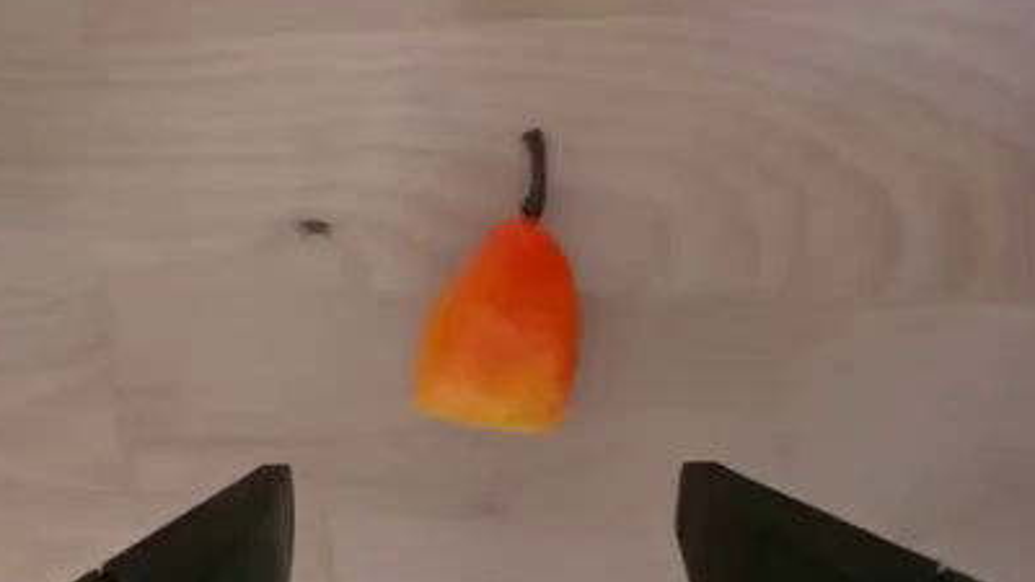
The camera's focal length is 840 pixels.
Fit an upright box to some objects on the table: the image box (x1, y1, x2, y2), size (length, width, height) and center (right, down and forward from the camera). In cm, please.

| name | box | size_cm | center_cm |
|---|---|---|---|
| orange toy pear | [414, 129, 580, 432] | [4.4, 2.5, 2.6] | [-0.1, -0.2, 14.2] |

